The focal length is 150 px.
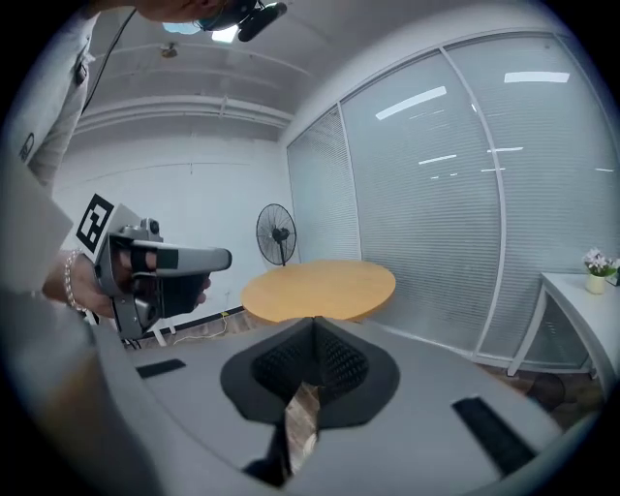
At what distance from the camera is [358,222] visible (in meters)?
1.30

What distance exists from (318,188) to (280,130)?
4.687ft

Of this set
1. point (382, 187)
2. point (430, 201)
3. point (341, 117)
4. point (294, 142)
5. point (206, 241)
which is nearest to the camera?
point (430, 201)

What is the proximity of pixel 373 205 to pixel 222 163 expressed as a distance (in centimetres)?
200.2

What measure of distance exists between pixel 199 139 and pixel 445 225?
2.86 metres

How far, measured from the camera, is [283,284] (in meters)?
0.89

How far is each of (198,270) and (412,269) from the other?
1.23 metres

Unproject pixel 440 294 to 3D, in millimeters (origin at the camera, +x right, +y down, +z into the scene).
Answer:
(905, 351, 819)

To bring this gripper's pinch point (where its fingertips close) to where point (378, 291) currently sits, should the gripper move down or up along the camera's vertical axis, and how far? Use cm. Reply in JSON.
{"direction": "down", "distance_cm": 16.6}

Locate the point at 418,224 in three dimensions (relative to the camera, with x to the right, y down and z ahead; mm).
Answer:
(748, -150, 898)

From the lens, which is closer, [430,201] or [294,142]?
[430,201]

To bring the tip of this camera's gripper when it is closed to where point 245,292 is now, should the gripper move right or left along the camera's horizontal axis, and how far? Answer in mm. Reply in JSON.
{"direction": "left", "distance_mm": 395}

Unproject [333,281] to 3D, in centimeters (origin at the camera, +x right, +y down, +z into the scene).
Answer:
(12.5, 21.5, 85.6)

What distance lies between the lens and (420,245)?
2.977ft

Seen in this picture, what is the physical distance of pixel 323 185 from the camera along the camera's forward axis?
157.0cm

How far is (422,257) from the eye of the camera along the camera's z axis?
0.91 metres

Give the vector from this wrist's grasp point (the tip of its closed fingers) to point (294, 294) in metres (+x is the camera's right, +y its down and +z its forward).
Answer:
(-0.085, 0.199, 0.630)

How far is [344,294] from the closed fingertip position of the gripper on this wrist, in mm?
608

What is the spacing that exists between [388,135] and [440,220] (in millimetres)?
749

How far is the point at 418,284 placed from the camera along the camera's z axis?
0.95 metres

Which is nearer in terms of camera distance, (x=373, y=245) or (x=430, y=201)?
(x=430, y=201)

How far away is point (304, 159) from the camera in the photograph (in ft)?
5.69

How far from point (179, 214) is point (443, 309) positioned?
2.77 meters

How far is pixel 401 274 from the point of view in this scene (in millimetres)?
1052

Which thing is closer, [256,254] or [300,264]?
[300,264]

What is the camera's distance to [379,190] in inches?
42.87

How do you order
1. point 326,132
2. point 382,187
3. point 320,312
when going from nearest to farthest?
1. point 320,312
2. point 382,187
3. point 326,132
